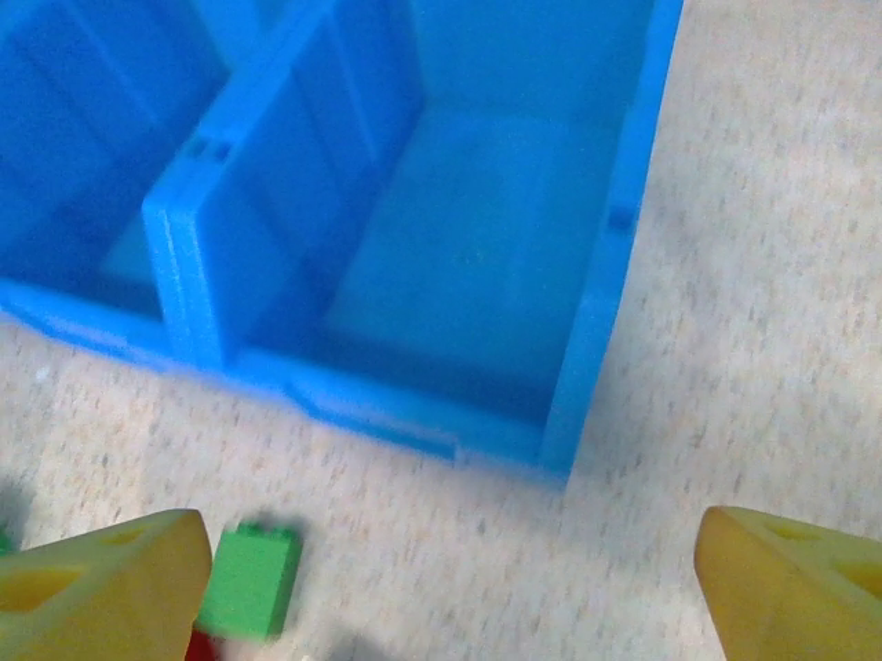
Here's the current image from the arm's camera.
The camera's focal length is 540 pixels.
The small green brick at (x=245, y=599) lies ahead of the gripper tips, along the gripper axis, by 77 millimetres.
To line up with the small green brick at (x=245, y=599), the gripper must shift left.
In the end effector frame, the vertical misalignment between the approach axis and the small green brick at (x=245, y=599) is 118 millimetres down.
